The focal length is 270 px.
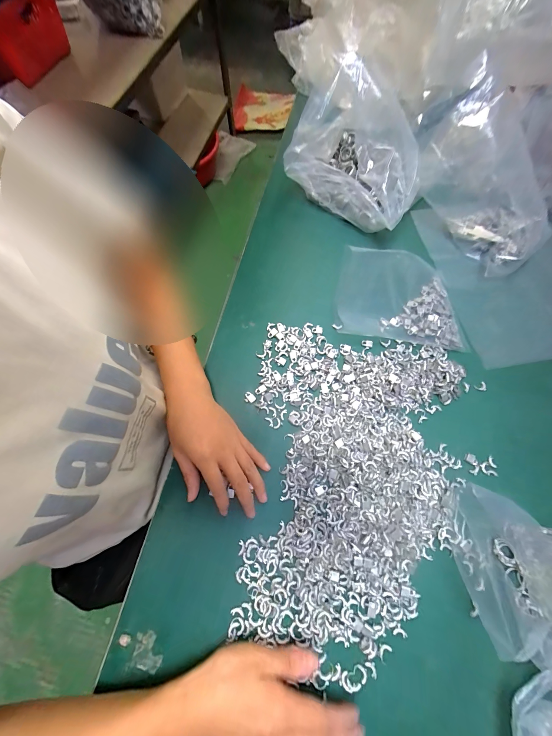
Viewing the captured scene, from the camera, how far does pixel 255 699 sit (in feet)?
0.706

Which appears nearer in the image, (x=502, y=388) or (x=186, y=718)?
(x=186, y=718)

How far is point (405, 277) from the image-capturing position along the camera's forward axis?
0.399 meters

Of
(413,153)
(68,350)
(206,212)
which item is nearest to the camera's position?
(68,350)

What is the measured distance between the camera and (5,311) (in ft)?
0.523

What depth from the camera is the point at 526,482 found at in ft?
1.062

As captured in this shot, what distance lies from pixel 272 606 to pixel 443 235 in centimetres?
57.6

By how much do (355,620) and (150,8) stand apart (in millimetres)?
1693

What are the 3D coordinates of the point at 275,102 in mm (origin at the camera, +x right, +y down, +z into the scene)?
(-4, -1687, 1700)

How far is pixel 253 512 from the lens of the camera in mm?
298

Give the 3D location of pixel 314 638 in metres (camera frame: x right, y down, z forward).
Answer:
(0.038, 0.268, 0.265)

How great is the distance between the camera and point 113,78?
1.096 meters

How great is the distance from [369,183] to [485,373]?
334 mm

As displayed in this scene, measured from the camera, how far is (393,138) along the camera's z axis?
41.6 centimetres

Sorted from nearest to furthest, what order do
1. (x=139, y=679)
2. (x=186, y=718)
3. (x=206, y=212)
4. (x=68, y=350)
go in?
(x=68, y=350) < (x=186, y=718) < (x=139, y=679) < (x=206, y=212)

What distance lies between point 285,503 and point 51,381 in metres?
0.254

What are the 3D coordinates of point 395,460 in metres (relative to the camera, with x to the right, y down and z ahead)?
(0.143, 0.111, 0.320)

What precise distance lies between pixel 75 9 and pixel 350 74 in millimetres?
1402

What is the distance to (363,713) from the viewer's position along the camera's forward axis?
0.814 feet

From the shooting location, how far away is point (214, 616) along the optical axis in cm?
26.8

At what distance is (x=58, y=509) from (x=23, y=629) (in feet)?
3.666

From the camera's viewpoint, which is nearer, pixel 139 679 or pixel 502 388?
pixel 139 679

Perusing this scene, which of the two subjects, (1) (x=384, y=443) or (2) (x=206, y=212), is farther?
(2) (x=206, y=212)
